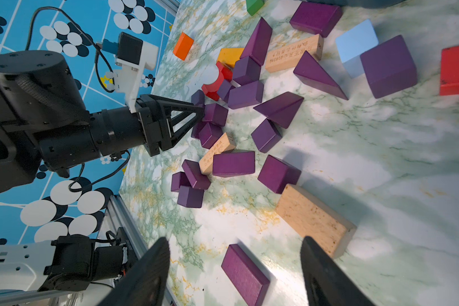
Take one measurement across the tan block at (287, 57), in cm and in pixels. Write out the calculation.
Physical size ≈ 7.3 cm
Opposite edges: (265, 65), (322, 45)
Apparent size = √((322 − 265)² + (65 − 45)²) = 60 px
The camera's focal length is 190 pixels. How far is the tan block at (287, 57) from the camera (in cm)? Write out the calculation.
Distance = focal length × physical size ÷ apparent size = 190 × 7.3 ÷ 60 = 23.1 cm
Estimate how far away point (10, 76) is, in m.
0.17
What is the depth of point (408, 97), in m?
0.16
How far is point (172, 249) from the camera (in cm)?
33.2
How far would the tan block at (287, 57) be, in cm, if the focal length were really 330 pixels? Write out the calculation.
Distance = focal length × physical size ÷ apparent size = 330 × 7.3 ÷ 60 = 40.1 cm
